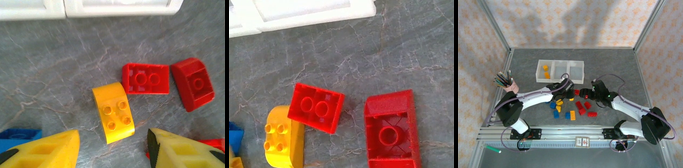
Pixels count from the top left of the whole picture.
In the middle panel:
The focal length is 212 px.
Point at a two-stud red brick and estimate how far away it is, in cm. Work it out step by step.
Pixel: (315, 108)
Edges: (311, 126), (320, 89)
Apparent size = √((320 − 311)² + (126 − 89)²) = 38 px
Actual size ≈ 3.1 cm
Distance = focal length × actual size ÷ apparent size = 212 × 3.1 ÷ 38 = 17.3 cm
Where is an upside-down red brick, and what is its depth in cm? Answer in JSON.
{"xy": [392, 136], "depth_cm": 14.2}
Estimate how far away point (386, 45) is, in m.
0.17
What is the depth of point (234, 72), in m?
0.27
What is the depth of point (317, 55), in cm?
20.3
